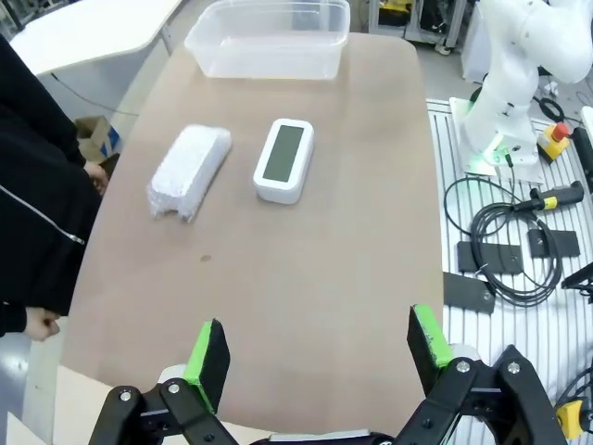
Between pixel (323, 304) and pixel (231, 178), the nearer to the camera turns out to be pixel (323, 304).
The segment joining pixel (323, 304) and the bare white clock at pixel (284, 159) has a length of 0.22 m.
The depth of the bare white clock at pixel (284, 159) is 0.51 m.
In camera coordinates, pixel (508, 132) has a depth of 0.61 m.
Comparing pixel (108, 42) and pixel (296, 124), the smaller distance from the camera belongs to pixel (296, 124).
Pixel (360, 97) sits deeper in the scene than pixel (396, 360), by 0.20 m.
In the real scene, pixel (508, 132) and pixel (396, 360) are separated by 0.54 m, point to point.
